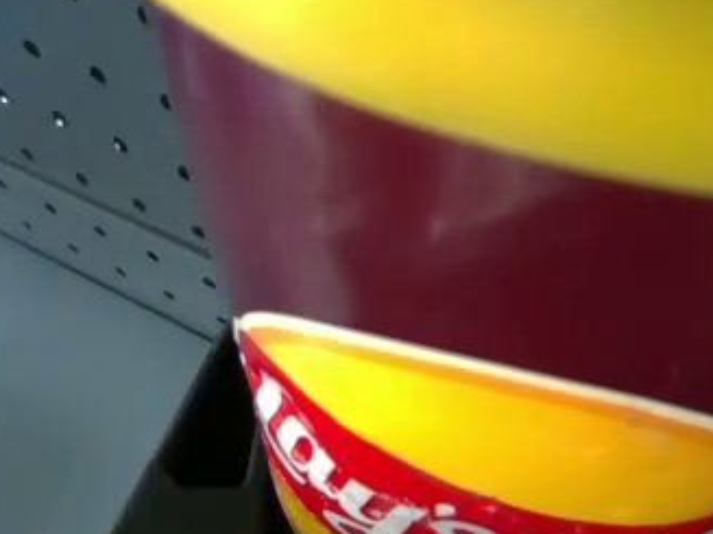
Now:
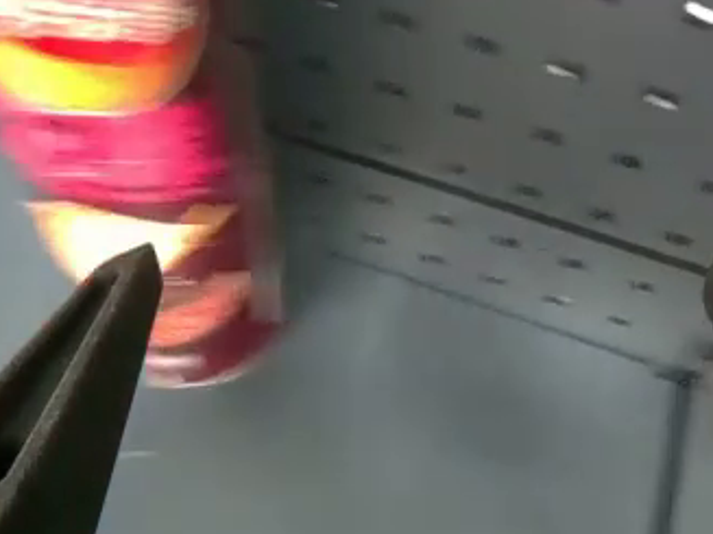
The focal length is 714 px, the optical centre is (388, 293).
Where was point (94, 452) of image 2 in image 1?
on the gripper
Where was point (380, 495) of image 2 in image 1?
out of view
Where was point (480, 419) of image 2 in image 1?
out of view
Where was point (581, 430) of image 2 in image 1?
out of view
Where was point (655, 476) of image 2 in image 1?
out of view
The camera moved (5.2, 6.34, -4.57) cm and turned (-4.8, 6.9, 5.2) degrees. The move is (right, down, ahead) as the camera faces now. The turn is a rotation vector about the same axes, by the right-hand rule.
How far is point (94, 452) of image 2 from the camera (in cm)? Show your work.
Same point in image 1: it moves with the camera, so can't triangulate
Depth: about 9.4 cm
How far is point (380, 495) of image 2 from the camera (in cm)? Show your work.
Same point in image 1: out of view, so can't triangulate
Depth: about 27.0 cm
